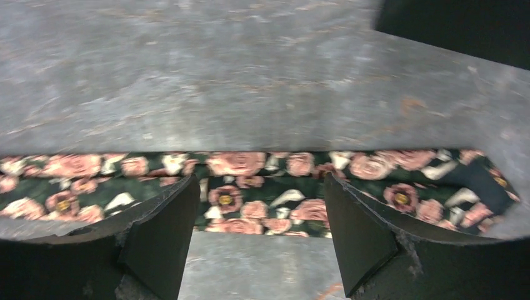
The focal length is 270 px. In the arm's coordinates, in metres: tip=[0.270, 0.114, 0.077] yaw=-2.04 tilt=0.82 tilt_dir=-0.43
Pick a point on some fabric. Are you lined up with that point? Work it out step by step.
Fabric: at (262, 187)
Going straight down, the gripper lands at: (265, 166)
Offset right in the image ≈ -0.002 m
Offset up in the image ≈ -0.017 m
Image right, in the arm's axes = (cos(yaw), sin(yaw)) = (cos(-2.04), sin(-2.04)) = (-0.452, -0.892)
Image up, in the arm's axes = (-sin(yaw), cos(yaw)) = (0.892, -0.452)
Move = offset right · image right + offset up · image up = -0.002 · (-0.452, -0.892) + (-0.017) · (0.892, -0.452) = (-0.014, 0.009) m
New position = tip + move = (0.270, 0.114) + (-0.014, 0.009) = (0.256, 0.123) m
Length of the move = √((-0.014)² + 0.009²) = 0.017 m
Lined up (within 0.02 m)? 0.017 < 0.02, so yes
